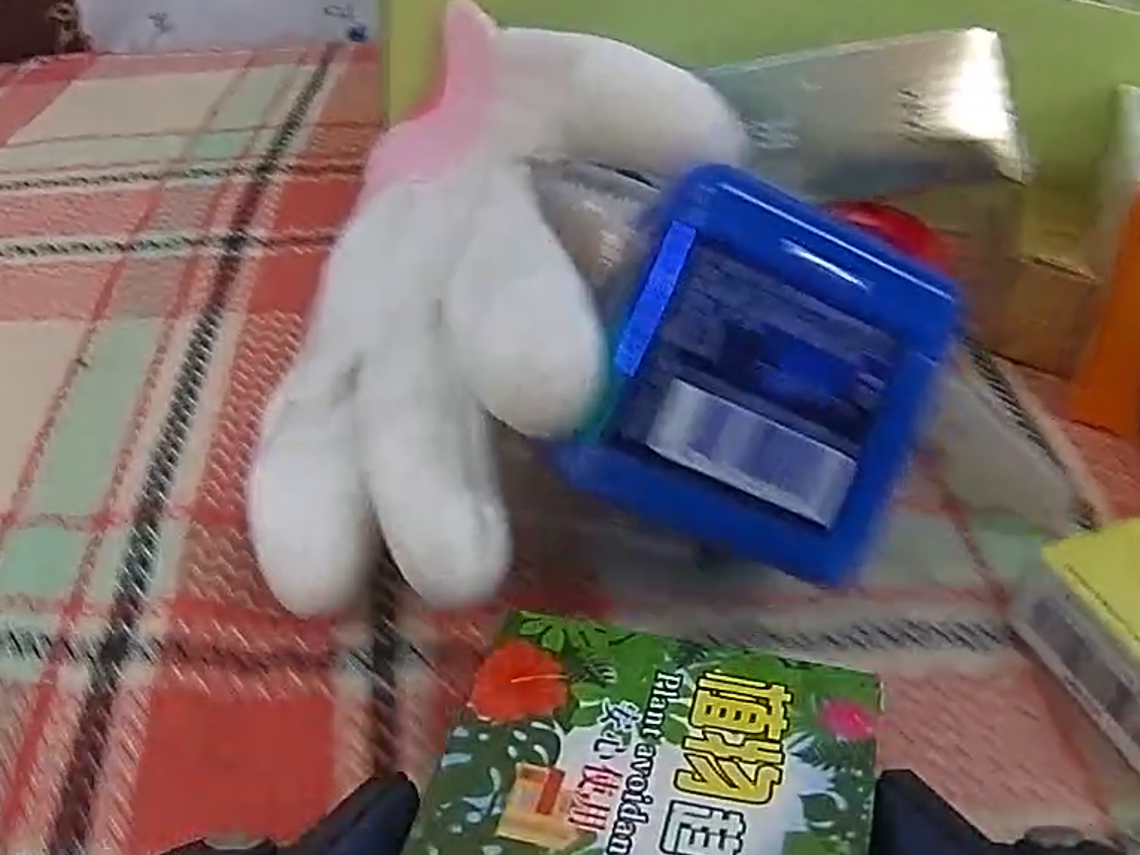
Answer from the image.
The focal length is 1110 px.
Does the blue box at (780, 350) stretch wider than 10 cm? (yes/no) No
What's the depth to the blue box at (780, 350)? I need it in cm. 17.3 cm
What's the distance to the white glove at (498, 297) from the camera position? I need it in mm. 178 mm
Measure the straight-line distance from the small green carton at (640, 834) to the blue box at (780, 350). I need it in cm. 8.0 cm
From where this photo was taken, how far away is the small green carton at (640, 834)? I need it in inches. 5.3 in
